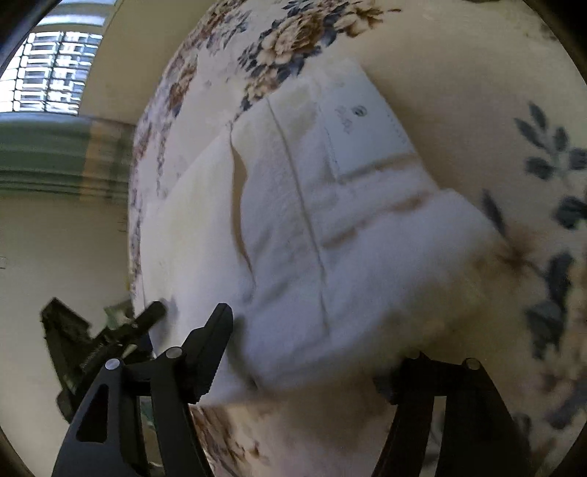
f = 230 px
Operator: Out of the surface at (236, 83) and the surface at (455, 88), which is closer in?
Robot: The surface at (455, 88).
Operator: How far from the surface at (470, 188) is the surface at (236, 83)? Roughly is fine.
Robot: 25 cm.
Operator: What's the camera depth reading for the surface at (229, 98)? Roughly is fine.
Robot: 21 cm.
